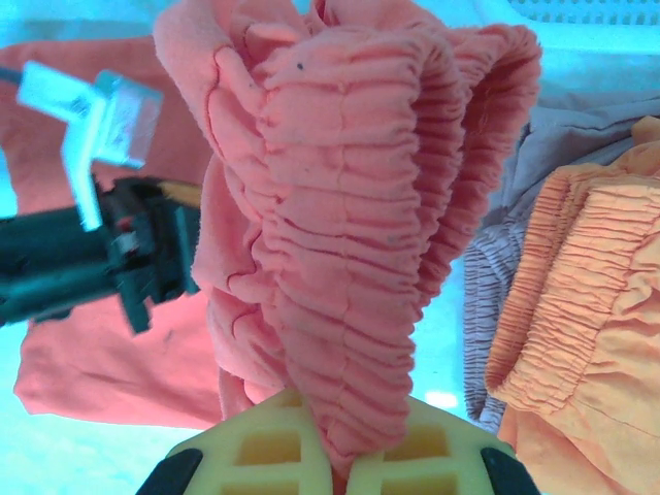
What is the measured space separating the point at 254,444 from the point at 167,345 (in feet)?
1.012

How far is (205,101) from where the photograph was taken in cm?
7.6

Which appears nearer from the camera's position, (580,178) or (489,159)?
(489,159)

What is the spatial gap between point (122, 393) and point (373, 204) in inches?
14.14

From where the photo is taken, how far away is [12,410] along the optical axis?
1.234 ft

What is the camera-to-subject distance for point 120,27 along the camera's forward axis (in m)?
0.320

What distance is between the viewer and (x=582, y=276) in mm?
238

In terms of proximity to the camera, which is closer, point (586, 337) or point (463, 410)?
point (586, 337)

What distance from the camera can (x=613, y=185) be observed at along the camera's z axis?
8.50 inches

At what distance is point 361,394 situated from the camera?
65 mm

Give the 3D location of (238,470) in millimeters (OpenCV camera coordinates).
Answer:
(-13, 32, 58)

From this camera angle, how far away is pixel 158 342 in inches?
13.72

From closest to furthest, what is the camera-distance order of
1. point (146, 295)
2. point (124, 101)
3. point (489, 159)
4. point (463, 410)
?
point (489, 159) < point (124, 101) < point (146, 295) < point (463, 410)

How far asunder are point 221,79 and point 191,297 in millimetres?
296

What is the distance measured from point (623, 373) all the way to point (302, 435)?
0.254m

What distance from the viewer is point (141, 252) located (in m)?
0.211

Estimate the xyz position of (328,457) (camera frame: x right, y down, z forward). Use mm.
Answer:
(0, 32, 62)

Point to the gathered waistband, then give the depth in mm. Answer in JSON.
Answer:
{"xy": [341, 258], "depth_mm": 64}
